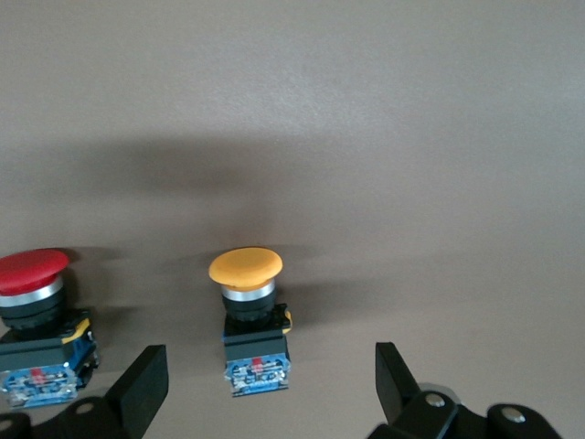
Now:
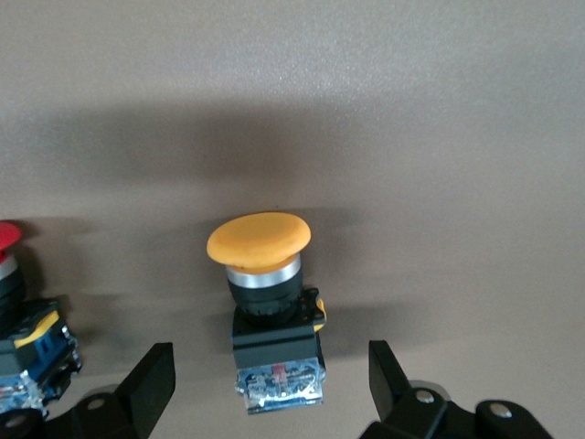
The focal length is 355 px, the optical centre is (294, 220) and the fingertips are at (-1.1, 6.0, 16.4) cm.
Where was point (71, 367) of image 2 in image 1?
[92, 364]
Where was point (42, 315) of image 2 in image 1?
[79, 321]
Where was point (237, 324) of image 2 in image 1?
[227, 327]
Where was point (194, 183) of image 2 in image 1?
[197, 221]
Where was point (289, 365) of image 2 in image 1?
[264, 358]
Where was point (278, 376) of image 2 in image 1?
[256, 367]
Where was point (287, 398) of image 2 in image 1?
[262, 384]
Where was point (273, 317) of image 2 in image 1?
[254, 322]
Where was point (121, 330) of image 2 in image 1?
[134, 334]
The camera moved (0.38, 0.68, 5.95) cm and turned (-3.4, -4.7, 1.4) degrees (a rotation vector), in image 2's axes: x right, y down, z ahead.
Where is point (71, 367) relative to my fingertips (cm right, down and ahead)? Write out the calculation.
In image 1: (92, 364)
Lens distortion: small
With the camera's turn undone = (92, 364) rotated by (3.4, 4.7, -1.4) degrees = (136, 339)
Disparity in x = 136 - 71 = 65 px
Pixels from centre = 136 - 294 = -158 px
Depth = (focal length * move right - pixels from centre * move ahead) / disparity = (355 * 0.38 - (-158) * 5.95) / 65 = (134.9 - (-940.1)) / 65 = 1075 / 65 = 16.5 cm
Right of the camera ≈ -10.5 cm
Down from the camera ≈ 6.9 cm
Offset = (right, down, depth) - fingertips = (-10.5, 6.9, 16.5) - (-1.1, 6.0, 16.4) = (-9.4, 0.9, 0.1) cm
Between the fingers? no
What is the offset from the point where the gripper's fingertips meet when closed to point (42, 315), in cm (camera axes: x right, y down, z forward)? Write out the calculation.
In image 1: (79, 321)
Lens distortion: small
With the camera's turn undone = (79, 321) rotated by (3.4, 4.7, -1.4) degrees = (122, 299)
Disparity in x = 122 - 42 = 80 px
Pixels from centre = 122 - 294 = -172 px
Depth = (focal length * move right - pixels from centre * move ahead) / disparity = (355 * 0.38 - (-172) * 5.95) / 80 = (134.9 - (-1023.4)) / 80 = 1158.3 / 80 = 14.5 cm
Right of the camera = (x - centre x) * depth / focal length = (42 - 294) * 14.5 / 355 = -10.3 cm
Down from the camera = (y - centre y) * depth / focal length = (315 - 220) * 14.5 / 355 = 3.9 cm
Offset = (right, down, depth) - fingertips = (-10.3, 3.9, 14.5) - (-1.1, 6.0, 16.4) = (-9.2, -2.1, -1.9) cm
Between the fingers? no
